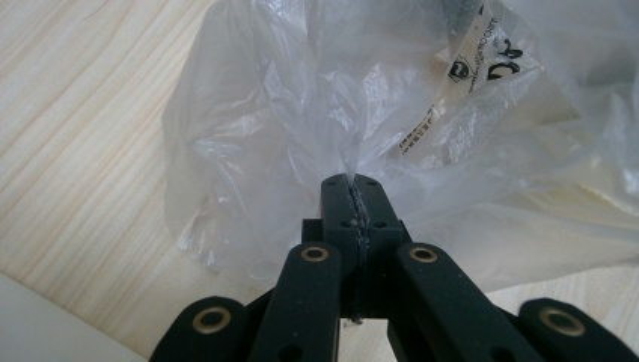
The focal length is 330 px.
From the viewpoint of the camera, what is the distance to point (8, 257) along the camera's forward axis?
0.157m

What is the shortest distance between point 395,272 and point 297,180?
0.095 m

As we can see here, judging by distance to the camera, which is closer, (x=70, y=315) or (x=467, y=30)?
(x=70, y=315)

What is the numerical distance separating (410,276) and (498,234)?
0.126 meters

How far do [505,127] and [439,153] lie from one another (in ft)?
0.126

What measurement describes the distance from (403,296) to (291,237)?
9.4cm

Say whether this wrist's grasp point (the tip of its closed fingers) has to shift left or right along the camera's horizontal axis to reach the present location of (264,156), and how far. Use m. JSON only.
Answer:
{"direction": "left", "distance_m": 0.038}

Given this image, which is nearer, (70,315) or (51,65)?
(70,315)

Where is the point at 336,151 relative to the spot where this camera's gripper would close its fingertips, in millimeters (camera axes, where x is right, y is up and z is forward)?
(-2, 20, 29)

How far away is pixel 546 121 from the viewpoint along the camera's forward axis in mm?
169

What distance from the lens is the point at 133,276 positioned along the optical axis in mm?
156

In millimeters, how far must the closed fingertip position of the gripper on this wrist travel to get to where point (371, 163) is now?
54

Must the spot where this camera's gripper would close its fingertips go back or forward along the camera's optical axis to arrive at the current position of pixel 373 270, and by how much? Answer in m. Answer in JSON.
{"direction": "back", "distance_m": 0.034}

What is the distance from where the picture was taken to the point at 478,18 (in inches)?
6.75

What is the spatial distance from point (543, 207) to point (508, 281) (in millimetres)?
42

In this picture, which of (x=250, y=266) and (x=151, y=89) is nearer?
(x=250, y=266)

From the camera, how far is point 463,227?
0.167 m

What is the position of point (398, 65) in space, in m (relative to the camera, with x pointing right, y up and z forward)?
(0.043, 0.063, 0.178)

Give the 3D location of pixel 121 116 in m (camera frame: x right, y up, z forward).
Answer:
(-0.108, 0.035, 0.177)

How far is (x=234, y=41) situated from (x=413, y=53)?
99 millimetres

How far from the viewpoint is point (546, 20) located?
177 mm

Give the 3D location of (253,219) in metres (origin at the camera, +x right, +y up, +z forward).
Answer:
(-0.033, -0.019, 0.162)

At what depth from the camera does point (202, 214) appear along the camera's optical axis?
164 mm

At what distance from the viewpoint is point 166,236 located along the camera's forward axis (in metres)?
0.161

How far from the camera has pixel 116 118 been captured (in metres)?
0.177
